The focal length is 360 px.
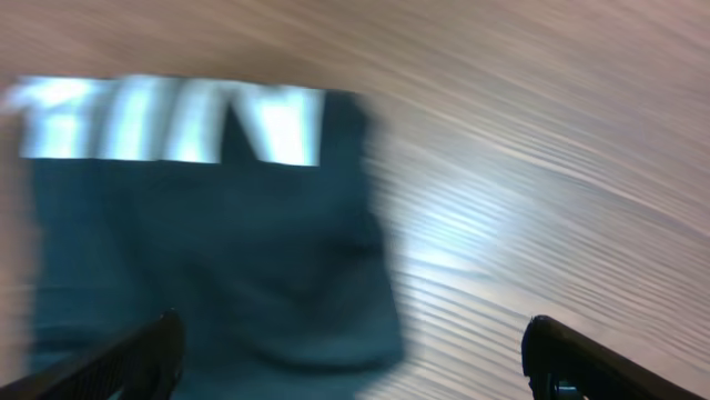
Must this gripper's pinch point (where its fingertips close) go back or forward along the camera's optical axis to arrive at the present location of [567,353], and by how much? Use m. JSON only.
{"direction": "back", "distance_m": 0.018}

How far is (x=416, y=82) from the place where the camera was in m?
0.239

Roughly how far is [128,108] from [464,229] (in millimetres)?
231

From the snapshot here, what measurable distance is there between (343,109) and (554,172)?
0.493 ft

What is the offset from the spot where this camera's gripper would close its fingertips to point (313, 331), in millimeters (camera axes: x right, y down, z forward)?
(-27, 52, 142)

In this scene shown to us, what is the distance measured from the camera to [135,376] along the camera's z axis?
0.077 metres

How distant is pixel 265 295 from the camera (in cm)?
23.5

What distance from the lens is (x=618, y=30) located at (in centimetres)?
24.7

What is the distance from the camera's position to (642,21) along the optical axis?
0.814ft

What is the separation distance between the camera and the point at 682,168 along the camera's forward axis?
9.94 inches

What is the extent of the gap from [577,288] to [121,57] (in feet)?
1.114

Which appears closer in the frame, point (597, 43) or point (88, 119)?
point (88, 119)

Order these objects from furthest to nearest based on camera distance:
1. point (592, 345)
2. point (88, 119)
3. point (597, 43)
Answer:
point (597, 43)
point (88, 119)
point (592, 345)

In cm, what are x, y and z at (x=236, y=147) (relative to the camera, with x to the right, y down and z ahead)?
(-7.7, -3.5, 23.1)

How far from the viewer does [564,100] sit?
0.246m

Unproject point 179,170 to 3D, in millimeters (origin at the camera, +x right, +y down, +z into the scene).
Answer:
(-113, -20, 229)

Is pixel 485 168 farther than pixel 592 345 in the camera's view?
Yes

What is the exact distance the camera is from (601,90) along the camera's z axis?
247 mm

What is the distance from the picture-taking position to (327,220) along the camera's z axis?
0.776 feet

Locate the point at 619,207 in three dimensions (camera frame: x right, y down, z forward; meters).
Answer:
(0.184, 0.004, 0.250)

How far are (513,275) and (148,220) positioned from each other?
24.4 cm

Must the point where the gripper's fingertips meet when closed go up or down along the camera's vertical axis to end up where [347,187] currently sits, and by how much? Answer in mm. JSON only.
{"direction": "up", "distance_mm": 43}

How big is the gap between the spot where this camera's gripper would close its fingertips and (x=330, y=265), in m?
0.143

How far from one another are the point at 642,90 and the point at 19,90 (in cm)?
41.1

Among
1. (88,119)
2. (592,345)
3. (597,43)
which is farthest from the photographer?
(597,43)

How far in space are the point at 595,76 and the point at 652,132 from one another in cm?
5.8
